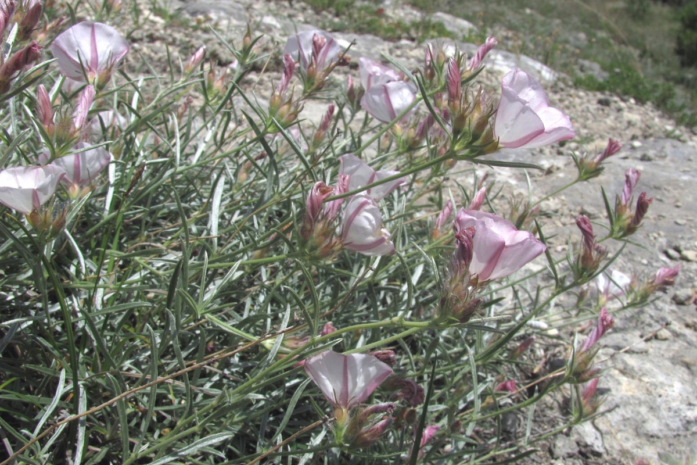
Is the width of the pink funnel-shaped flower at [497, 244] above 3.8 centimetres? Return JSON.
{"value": false}
